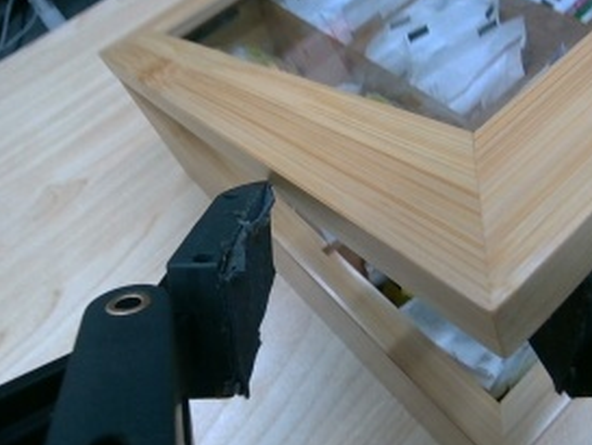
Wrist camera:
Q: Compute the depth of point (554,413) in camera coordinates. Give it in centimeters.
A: Roughly 11cm from the viewpoint.
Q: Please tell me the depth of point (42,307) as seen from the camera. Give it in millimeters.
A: Depth: 267mm.
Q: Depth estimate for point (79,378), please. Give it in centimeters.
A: Point (79,378) sits about 6cm away.
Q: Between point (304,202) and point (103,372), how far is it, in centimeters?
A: That's roughly 6cm.
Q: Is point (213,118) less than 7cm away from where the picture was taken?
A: No.
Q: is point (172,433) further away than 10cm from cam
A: No.
